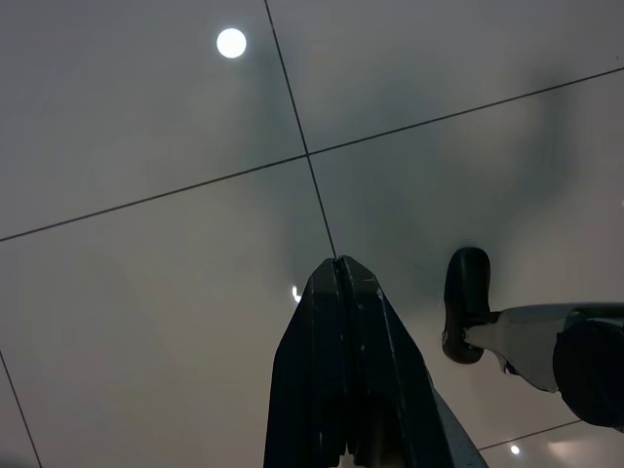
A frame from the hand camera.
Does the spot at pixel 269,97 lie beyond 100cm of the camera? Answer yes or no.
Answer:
No.
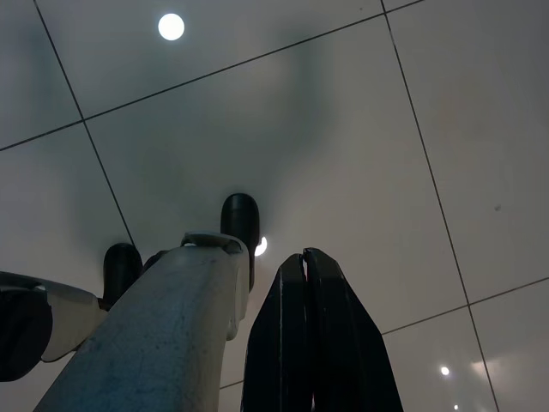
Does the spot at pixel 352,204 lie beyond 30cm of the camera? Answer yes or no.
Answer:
Yes.
